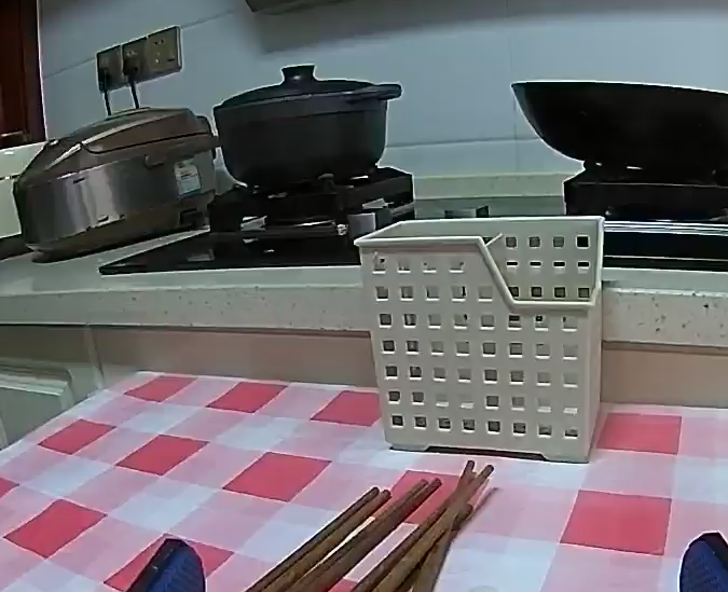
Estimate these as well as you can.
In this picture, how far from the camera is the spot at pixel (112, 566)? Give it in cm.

34.4cm

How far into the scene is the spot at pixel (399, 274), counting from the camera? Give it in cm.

41.5cm

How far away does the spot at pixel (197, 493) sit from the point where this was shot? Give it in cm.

42.5cm

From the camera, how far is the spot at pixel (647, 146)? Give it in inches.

23.3in

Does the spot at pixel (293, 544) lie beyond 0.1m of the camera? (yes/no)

Yes

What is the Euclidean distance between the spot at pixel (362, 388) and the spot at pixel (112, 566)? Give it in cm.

28.2cm

